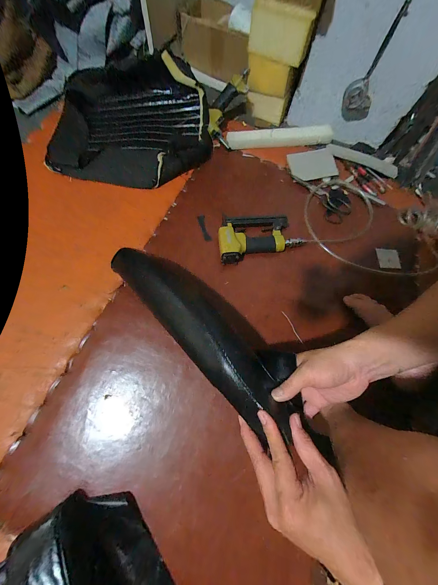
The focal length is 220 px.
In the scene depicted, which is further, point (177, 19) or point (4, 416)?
point (177, 19)

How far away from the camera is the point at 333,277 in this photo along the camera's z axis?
574 millimetres

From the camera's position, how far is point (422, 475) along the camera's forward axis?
169 millimetres

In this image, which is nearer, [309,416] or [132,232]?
[309,416]

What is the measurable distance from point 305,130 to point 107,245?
0.690 meters

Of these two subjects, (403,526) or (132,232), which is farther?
(132,232)

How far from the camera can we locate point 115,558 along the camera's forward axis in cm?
35.3

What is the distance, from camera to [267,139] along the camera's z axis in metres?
0.672

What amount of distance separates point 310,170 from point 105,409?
2.717ft

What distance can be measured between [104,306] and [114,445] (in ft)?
0.928

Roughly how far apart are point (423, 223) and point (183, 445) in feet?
2.820

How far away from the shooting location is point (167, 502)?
0.390 m

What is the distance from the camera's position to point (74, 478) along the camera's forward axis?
39.1 centimetres

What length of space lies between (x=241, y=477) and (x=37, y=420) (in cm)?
40.8

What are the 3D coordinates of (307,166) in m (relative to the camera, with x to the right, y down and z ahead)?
(0.272, -0.386, 0.671)

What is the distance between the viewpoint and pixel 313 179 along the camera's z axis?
2.181ft

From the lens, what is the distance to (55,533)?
33.7 centimetres

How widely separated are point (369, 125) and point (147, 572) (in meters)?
1.199

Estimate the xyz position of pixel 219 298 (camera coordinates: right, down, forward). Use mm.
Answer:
(0, 14, 527)

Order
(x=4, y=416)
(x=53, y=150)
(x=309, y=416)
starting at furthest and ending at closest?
1. (x=53, y=150)
2. (x=4, y=416)
3. (x=309, y=416)

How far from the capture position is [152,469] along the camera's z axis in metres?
0.406

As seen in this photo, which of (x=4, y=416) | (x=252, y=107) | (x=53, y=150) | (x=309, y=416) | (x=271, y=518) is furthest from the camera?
(x=252, y=107)

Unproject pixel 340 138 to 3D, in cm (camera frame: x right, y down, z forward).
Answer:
(40.2, -50.9, 72.4)
